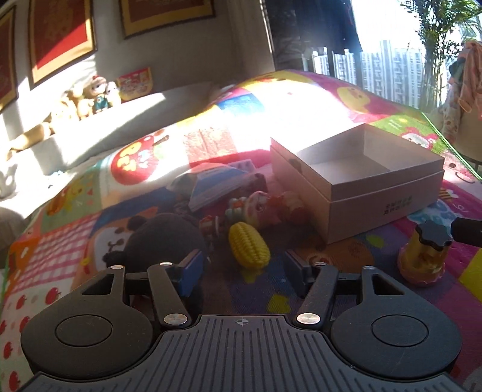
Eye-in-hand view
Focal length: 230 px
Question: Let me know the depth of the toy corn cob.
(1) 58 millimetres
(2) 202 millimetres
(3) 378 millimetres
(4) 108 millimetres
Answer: (2)

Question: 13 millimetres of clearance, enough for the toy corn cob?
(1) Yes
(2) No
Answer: (2)

